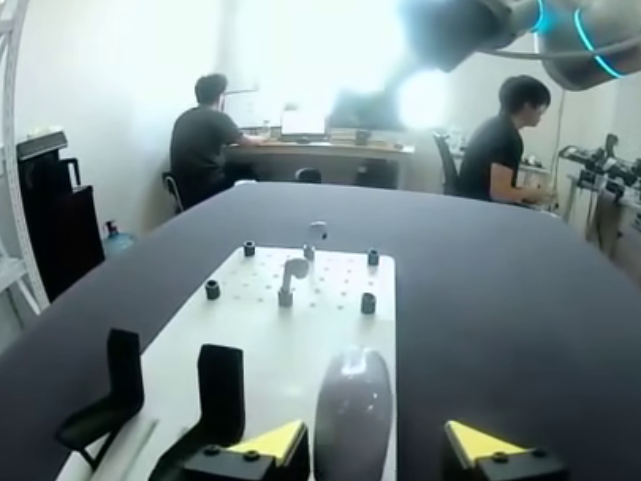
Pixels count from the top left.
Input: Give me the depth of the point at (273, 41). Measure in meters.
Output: 2.652
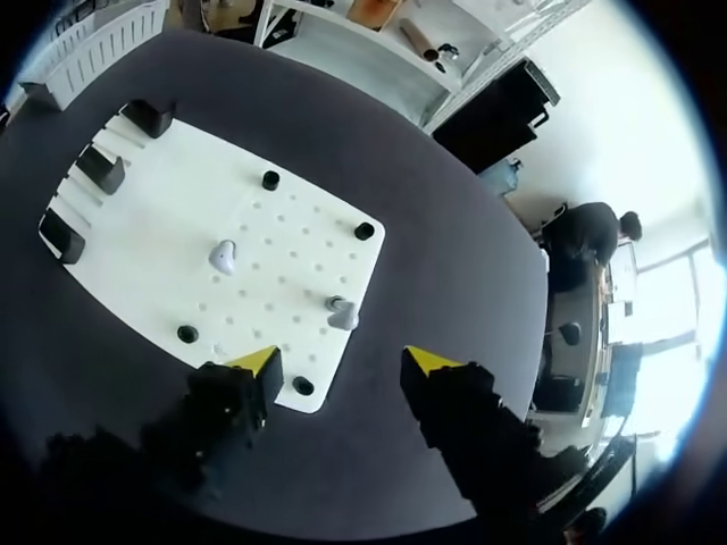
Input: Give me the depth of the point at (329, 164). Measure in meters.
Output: 0.201
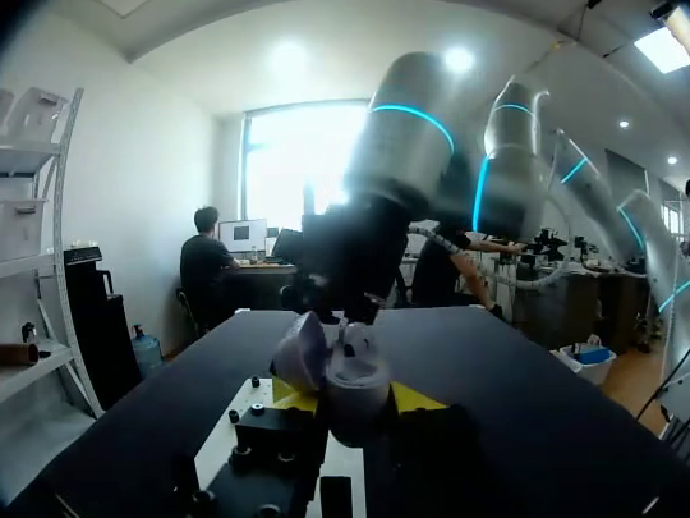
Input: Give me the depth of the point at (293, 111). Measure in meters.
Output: 2.824
